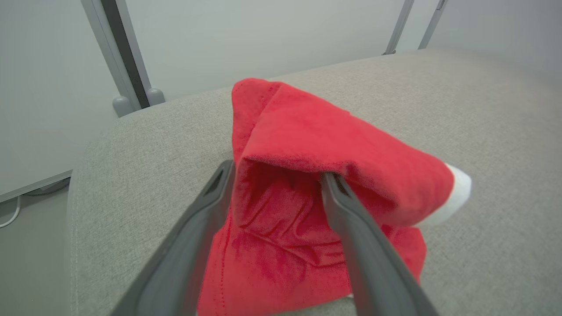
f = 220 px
Given the surface at [430, 196] and the surface at [356, 81], the farther one from the lens is the surface at [356, 81].
The surface at [483, 36] sits 70.9 cm from the camera.
The distance from the camera to the surface at [116, 92] comes out to 51.2 cm.
